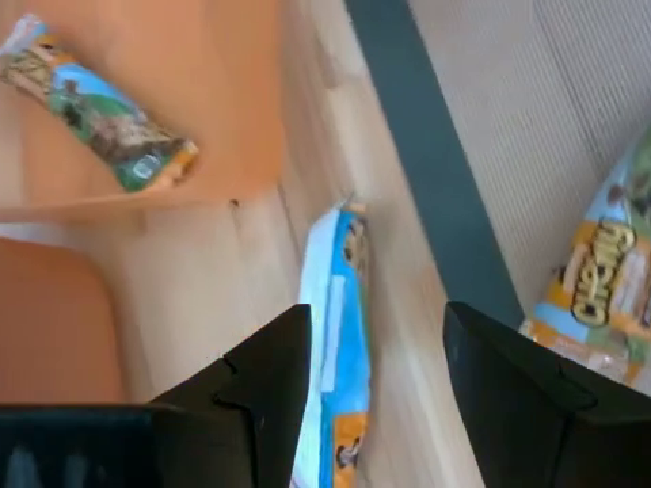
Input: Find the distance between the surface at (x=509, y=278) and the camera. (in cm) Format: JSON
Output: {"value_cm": 16.4}
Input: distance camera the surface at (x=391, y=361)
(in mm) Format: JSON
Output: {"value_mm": 179}
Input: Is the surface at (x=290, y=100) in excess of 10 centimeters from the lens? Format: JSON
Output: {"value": true}
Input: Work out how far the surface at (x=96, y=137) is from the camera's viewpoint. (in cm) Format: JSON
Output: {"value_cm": 22.1}
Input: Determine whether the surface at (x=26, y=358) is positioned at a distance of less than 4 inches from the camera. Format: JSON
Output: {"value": false}
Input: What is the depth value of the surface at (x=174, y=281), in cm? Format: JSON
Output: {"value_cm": 22.0}
